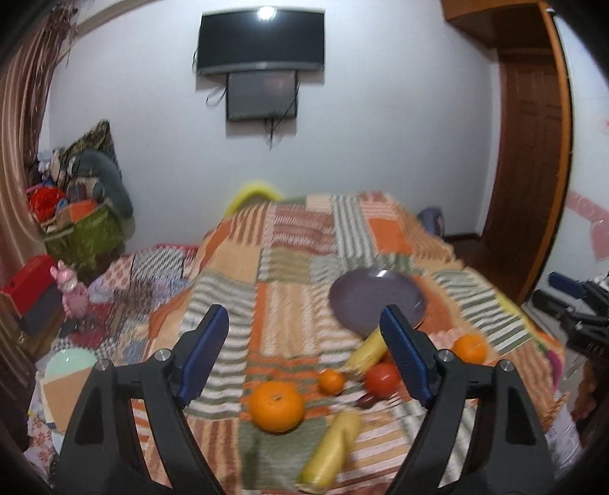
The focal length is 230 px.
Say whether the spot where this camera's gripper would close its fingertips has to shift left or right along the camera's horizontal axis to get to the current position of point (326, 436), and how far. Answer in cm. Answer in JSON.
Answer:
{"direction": "right", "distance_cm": 2.3}

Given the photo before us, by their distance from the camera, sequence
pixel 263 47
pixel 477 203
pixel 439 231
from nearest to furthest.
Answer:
1. pixel 263 47
2. pixel 439 231
3. pixel 477 203

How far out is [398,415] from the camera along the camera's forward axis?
0.220 meters

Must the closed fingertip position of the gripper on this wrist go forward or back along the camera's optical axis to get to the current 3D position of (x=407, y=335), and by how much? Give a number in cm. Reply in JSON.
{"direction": "back", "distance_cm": 5.1}

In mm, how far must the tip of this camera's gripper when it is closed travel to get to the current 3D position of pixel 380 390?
206

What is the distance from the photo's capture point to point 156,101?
98.7cm

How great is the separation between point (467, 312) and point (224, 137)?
1.381 meters

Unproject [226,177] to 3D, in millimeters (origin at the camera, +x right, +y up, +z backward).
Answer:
(-473, 411, -1314)

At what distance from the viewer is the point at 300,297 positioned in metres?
0.465

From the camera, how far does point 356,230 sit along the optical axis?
67.7 centimetres

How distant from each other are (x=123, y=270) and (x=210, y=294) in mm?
653

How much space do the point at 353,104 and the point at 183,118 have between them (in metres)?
1.034

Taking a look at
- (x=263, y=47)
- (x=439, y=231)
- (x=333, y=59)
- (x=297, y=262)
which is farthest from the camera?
(x=439, y=231)

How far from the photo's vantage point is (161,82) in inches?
37.00

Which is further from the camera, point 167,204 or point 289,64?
point 167,204

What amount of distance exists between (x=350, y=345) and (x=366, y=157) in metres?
1.347

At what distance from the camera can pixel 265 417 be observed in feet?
0.665

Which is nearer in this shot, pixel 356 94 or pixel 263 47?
pixel 263 47

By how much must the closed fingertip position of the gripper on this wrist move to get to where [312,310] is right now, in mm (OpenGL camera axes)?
(13, -87, -298)

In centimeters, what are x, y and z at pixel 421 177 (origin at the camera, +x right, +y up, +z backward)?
(87.6, 51.2, -156.1)

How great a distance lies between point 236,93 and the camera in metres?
1.034

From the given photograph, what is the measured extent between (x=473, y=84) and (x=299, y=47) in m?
1.513

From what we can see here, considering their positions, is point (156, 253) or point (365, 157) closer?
point (156, 253)

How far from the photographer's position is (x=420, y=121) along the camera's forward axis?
1.355 meters

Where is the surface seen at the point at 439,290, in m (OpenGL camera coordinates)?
(0.291, -0.098, -0.444)

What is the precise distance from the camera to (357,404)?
0.242m

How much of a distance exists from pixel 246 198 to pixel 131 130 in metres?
0.907
